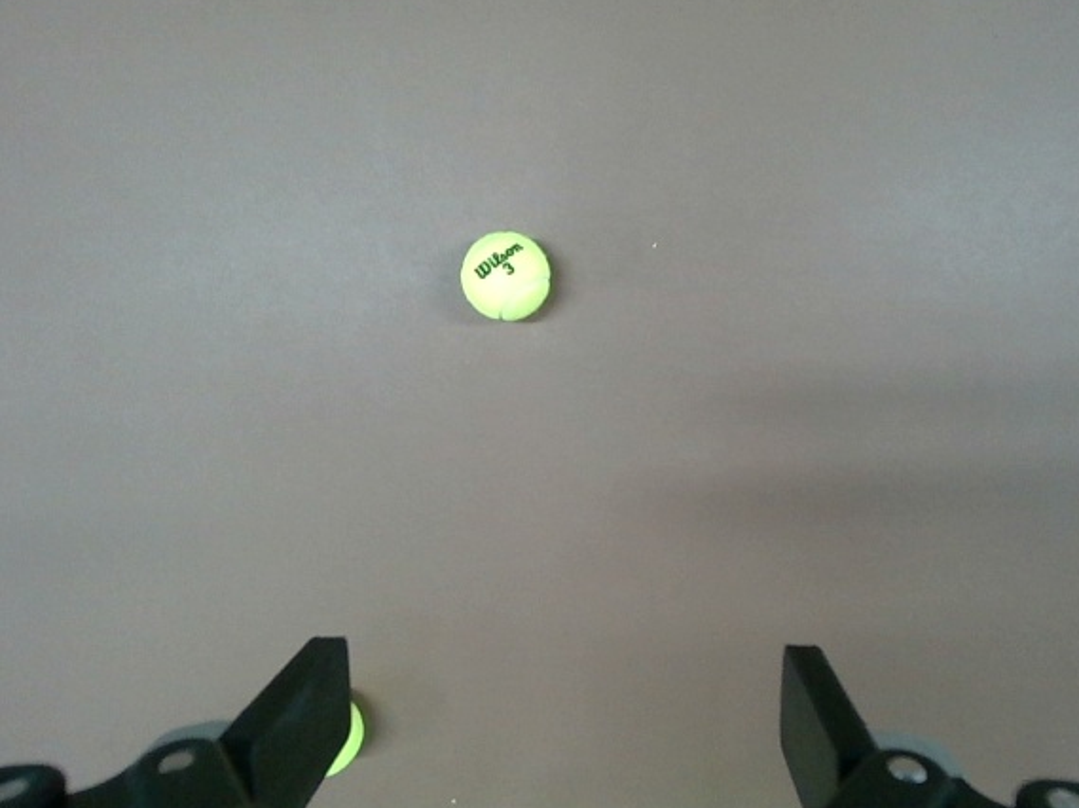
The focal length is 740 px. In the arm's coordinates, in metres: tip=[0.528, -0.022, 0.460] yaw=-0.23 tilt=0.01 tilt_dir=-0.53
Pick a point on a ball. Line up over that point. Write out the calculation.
Ball: pixel (505, 277)
Spot straight below the gripper: (594, 431)
Offset right in the image ≈ -0.062 m
Offset up in the image ≈ 0.125 m
Image right, in the arm's axes = (cos(yaw), sin(yaw)) = (cos(-0.23), sin(-0.23)) = (0.974, -0.228)
Image up, in the arm's axes = (-sin(yaw), cos(yaw)) = (0.228, 0.974)
Move = offset right × image right + offset up × image up = -0.062 × (0.974, -0.228) + 0.125 × (0.228, 0.974) = (-0.032, 0.136) m
Goal = tip + move = (0.528, -0.022) + (-0.032, 0.136) = (0.496, 0.114) m
Distance to move = √((-0.032)² + 0.136²) = 0.140 m
Lined up before the move (within 0.02 m)? 0.140 ≥ 0.02, so no
